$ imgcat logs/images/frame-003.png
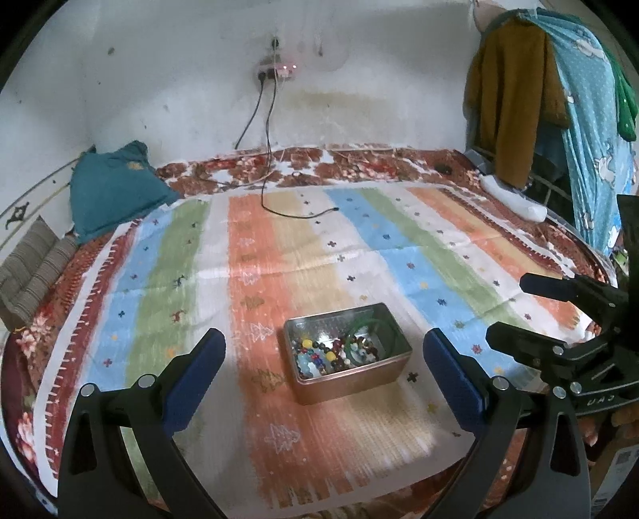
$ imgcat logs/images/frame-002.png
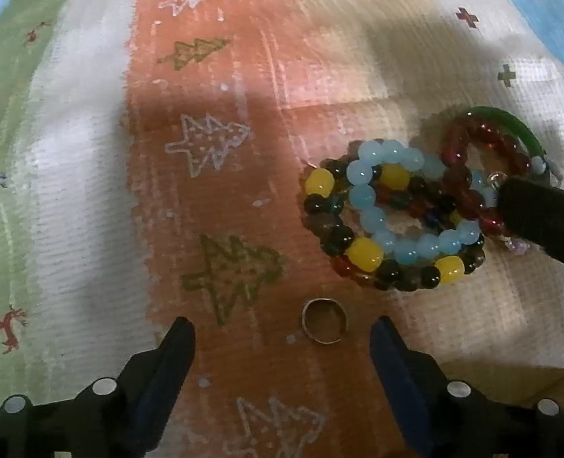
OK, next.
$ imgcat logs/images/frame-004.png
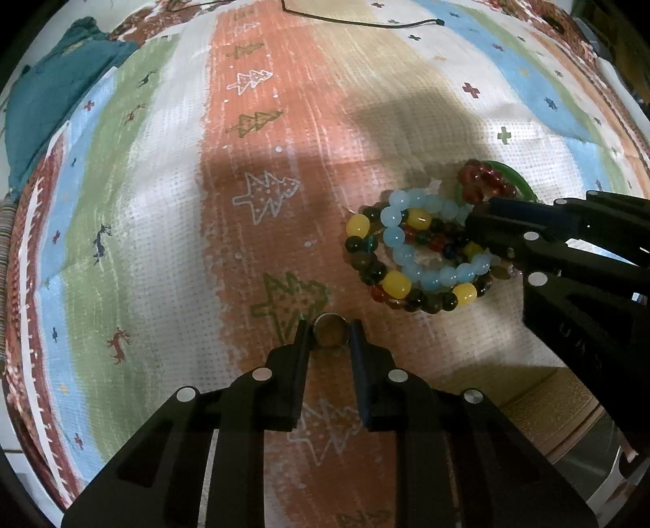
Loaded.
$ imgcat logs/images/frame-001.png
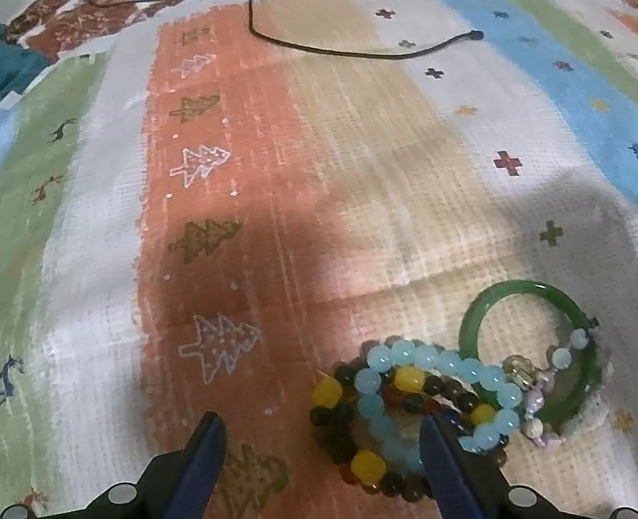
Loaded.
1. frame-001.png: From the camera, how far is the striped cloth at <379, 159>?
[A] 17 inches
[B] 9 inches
[B] 9 inches
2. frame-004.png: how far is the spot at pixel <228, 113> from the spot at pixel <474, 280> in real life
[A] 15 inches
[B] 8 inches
[B] 8 inches
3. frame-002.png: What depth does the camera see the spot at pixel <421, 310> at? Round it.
5 inches.
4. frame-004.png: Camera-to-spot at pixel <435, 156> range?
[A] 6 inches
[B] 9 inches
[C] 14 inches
[A] 6 inches
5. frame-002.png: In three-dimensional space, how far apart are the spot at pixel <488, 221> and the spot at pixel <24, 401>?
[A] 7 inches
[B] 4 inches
[A] 7 inches
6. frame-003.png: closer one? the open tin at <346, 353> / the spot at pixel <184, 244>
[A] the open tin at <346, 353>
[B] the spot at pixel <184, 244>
[A] the open tin at <346, 353>
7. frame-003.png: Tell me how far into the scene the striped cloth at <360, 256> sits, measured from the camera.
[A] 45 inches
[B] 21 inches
[B] 21 inches
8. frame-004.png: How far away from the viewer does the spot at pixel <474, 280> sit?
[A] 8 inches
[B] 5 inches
[B] 5 inches
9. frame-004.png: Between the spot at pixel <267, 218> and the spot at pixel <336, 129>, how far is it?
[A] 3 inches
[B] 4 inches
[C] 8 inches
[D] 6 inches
[A] 3 inches
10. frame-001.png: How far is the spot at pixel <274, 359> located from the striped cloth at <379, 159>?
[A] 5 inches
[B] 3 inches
[A] 5 inches
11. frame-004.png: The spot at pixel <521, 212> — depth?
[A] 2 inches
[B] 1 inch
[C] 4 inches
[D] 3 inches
[C] 4 inches
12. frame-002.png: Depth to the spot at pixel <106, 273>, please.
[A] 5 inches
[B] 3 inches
[A] 5 inches
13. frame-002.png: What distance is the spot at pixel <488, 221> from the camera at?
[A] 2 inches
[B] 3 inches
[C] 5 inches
[C] 5 inches
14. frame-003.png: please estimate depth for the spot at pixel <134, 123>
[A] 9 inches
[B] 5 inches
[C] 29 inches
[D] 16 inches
[C] 29 inches
